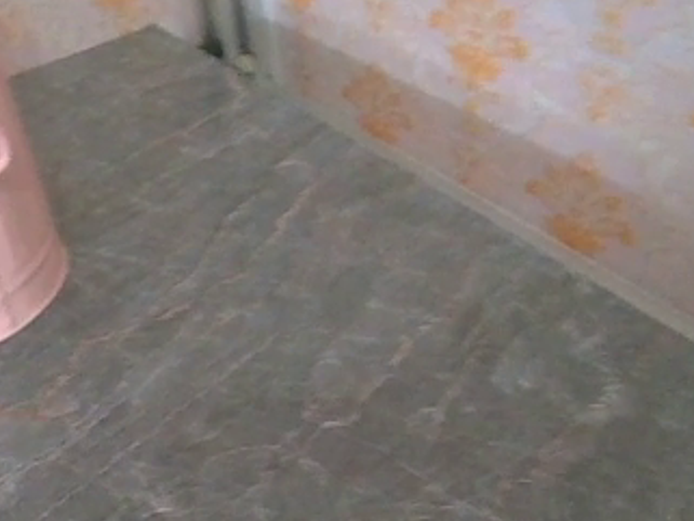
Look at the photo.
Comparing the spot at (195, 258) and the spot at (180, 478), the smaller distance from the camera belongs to the spot at (180, 478).
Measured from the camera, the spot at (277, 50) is 21.4 inches away.
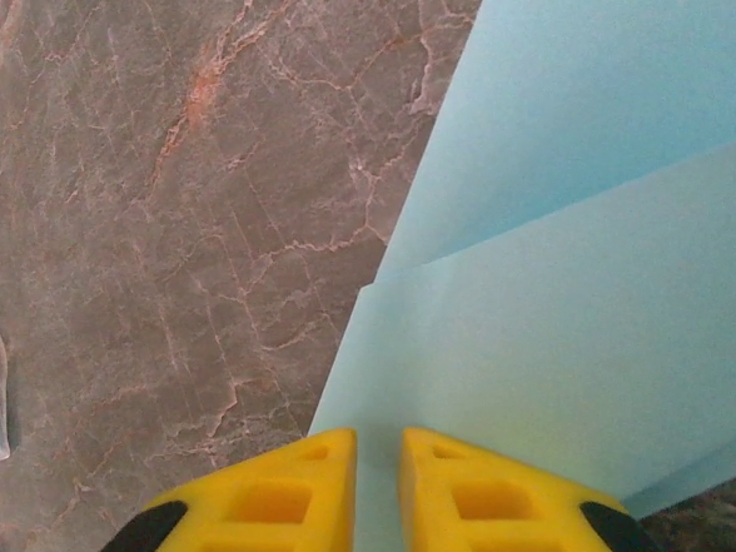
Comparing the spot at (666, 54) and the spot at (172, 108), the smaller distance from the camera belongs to the spot at (666, 54).
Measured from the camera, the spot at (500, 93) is 3.0 inches away.
